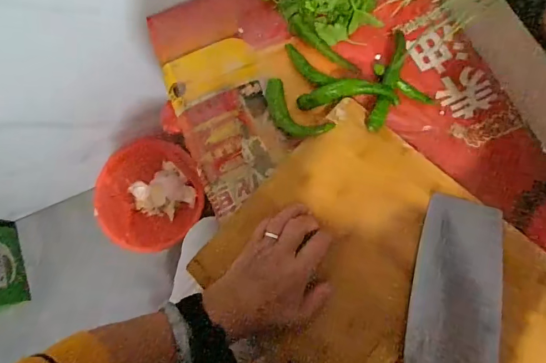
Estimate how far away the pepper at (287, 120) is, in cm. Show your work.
Edge pixels: (267, 80), (329, 130)
Real span ≈ 10.4 cm
Apparent span = √((329 − 267)² + (130 − 80)²) = 80 px
Focal length ≈ 390 px
Depth = focal length × real span / apparent span = 390 × 10.4 / 80 = 50.7 cm
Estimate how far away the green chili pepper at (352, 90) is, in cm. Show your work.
Edge pixels: (296, 99), (394, 93)
Real span ≈ 12.3 cm
Apparent span = √((394 − 296)² + (99 − 93)²) = 98 px
Depth = focal length × real span / apparent span = 390 × 12.3 / 98 = 48.9 cm
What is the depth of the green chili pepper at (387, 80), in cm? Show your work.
Edge pixels: (403, 34), (376, 131)
Real span ≈ 12.8 cm
Apparent span = √((403 − 376)² + (131 − 34)²) = 101 px
Depth = focal length × real span / apparent span = 390 × 12.8 / 101 = 49.4 cm
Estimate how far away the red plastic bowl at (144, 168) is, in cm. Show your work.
Edge pixels: (148, 136), (148, 253)
Real span ≈ 29.1 cm
Apparent span = 253 − 136 = 117 px
Depth = focal length × real span / apparent span = 390 × 29.1 / 117 = 97.0 cm
